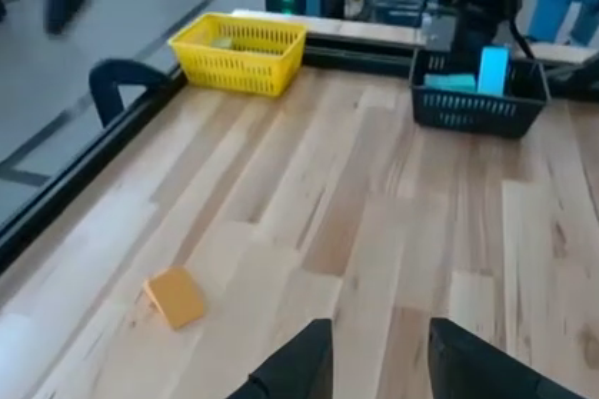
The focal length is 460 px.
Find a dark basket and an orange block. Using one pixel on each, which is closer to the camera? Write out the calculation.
Dark basket: pixel (478, 113), depth ≈ 51.8 cm
Orange block: pixel (173, 292), depth ≈ 34.5 cm
Compare the depths: 34.5 < 51.8
Answer: orange block
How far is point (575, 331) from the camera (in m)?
0.353
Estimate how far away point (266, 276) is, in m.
0.381
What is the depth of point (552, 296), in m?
0.374
